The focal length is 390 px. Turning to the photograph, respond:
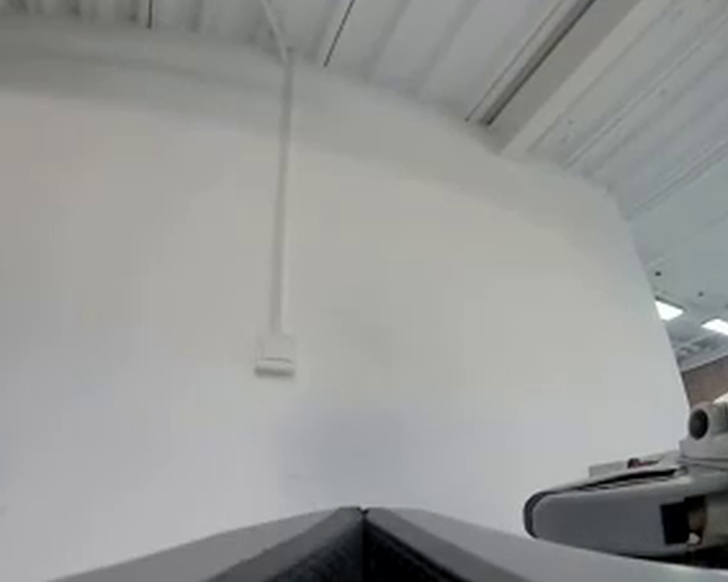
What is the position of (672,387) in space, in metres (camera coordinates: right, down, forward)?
(1.629, 0.484, 1.692)

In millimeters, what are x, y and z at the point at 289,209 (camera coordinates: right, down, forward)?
(-228, -251, 1174)

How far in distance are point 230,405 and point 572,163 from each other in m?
2.413

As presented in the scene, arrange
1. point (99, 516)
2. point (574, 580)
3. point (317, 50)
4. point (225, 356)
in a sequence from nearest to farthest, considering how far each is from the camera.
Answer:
point (574, 580)
point (99, 516)
point (225, 356)
point (317, 50)

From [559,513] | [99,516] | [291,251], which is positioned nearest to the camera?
[559,513]

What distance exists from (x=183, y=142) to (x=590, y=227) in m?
2.060

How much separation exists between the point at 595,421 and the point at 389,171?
1.240 meters

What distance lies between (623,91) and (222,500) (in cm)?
251.0

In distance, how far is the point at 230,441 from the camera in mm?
792

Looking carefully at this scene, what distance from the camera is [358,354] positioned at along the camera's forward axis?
1029 mm

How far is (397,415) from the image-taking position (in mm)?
984

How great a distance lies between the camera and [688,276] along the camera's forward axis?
357.2 centimetres

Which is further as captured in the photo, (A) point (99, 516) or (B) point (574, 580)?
(A) point (99, 516)

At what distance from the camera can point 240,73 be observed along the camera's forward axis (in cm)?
142.1

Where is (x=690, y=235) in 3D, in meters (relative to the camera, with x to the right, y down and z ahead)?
(2.936, -0.544, 2.902)

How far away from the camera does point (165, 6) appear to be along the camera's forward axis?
1315 millimetres

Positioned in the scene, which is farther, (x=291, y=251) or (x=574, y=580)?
(x=291, y=251)

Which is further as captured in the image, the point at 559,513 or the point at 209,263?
the point at 209,263

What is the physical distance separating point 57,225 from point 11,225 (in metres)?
0.131

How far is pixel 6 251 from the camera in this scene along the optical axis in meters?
0.773

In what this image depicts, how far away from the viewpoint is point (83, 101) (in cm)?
107.2

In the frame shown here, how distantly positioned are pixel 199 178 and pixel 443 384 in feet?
3.117

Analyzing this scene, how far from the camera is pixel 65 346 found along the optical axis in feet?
2.438
